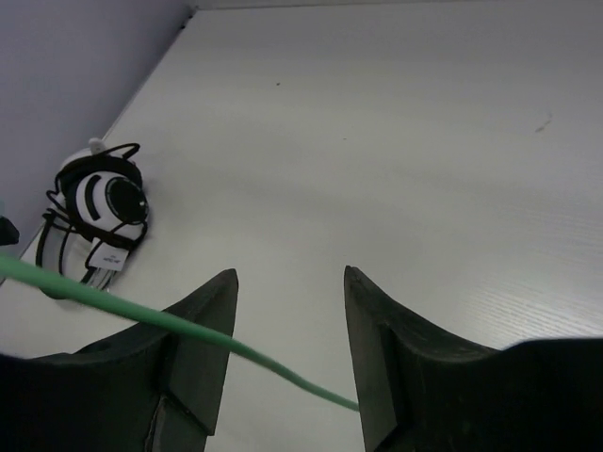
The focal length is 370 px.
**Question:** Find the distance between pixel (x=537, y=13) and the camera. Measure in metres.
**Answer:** 0.425

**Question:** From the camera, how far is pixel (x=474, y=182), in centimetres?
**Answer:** 36.2

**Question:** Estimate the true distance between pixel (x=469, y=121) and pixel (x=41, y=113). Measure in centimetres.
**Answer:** 66.2

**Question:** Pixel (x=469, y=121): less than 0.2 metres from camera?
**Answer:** no

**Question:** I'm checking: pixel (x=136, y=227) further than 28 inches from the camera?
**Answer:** no

